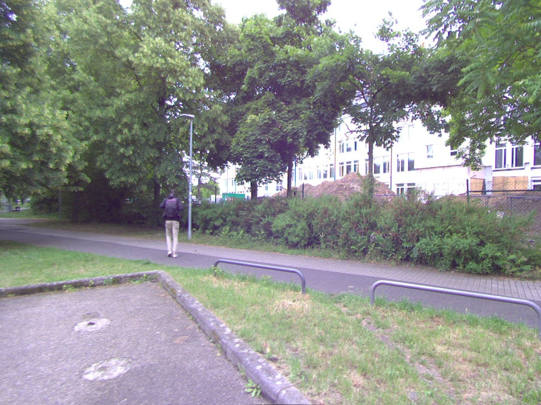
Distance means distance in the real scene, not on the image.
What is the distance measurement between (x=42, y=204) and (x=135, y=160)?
21159 mm

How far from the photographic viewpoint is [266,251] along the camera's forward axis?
9848 mm

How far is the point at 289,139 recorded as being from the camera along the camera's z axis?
11.6 metres

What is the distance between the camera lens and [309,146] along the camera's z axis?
1414 centimetres

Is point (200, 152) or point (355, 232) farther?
point (200, 152)

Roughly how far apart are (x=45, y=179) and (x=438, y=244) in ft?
38.3

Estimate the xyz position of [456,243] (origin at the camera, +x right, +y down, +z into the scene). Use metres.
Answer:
(4.15, 0.88, 7.20)

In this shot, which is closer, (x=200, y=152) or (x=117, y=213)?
(x=200, y=152)

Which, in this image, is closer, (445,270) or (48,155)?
(445,270)

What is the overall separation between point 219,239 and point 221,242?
28 cm

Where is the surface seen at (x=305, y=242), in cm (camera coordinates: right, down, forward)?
(118, 126, 1099)

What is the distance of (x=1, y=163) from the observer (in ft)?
30.1

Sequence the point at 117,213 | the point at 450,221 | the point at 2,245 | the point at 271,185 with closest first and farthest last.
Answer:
the point at 450,221
the point at 2,245
the point at 117,213
the point at 271,185

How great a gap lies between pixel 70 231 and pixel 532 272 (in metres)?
16.7

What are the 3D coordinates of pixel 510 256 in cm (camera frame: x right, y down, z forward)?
(547, 119, 732)

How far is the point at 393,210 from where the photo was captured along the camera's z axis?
345 inches

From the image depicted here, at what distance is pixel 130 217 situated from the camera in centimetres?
2031

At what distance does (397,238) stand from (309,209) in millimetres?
2898

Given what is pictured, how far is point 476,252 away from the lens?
723 centimetres

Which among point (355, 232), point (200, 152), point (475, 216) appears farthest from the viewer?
point (200, 152)

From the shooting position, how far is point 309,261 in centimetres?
807

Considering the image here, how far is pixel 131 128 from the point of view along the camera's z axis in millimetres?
13263

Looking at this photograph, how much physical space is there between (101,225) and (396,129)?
14439mm
